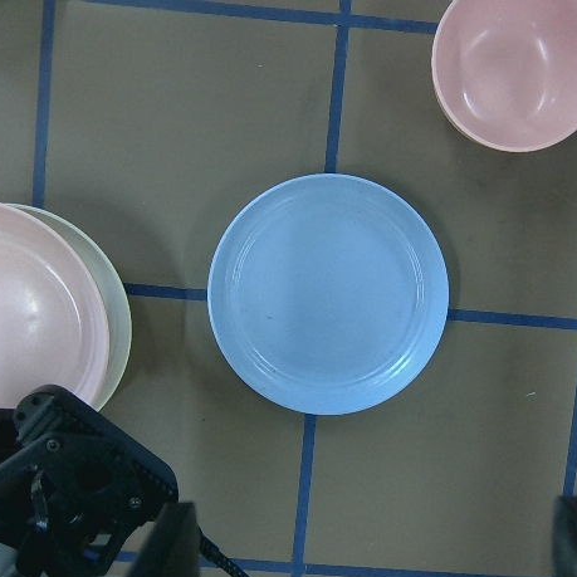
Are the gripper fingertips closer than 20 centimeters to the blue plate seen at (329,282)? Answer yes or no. No
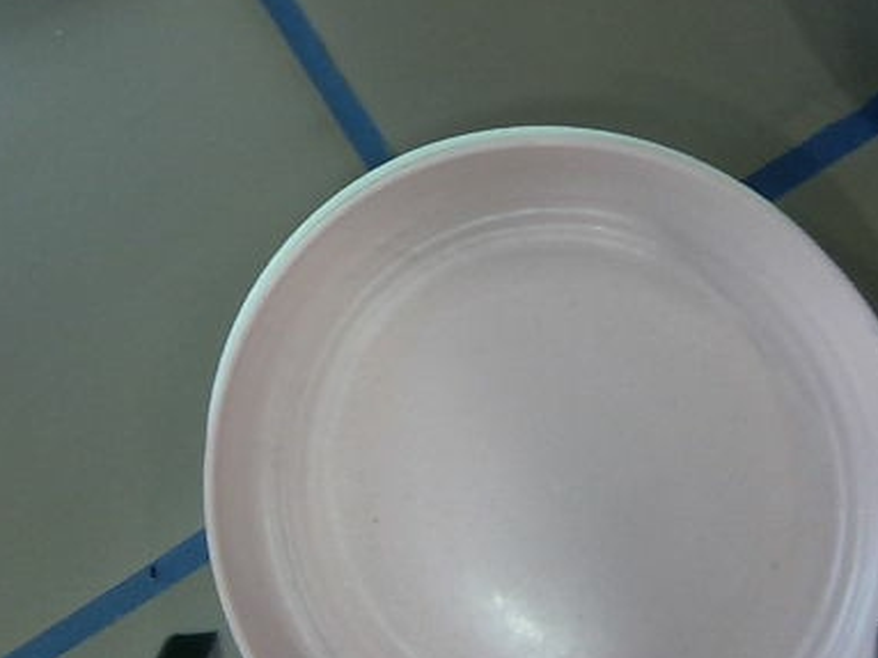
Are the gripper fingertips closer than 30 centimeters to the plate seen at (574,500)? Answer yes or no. Yes
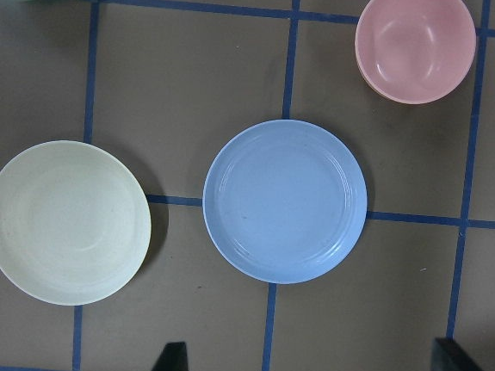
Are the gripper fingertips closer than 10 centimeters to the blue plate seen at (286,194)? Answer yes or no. No
